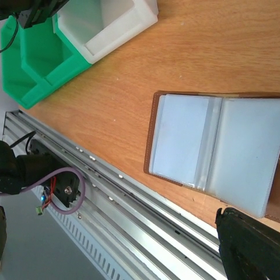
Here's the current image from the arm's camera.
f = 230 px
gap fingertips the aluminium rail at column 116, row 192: 25.1 cm
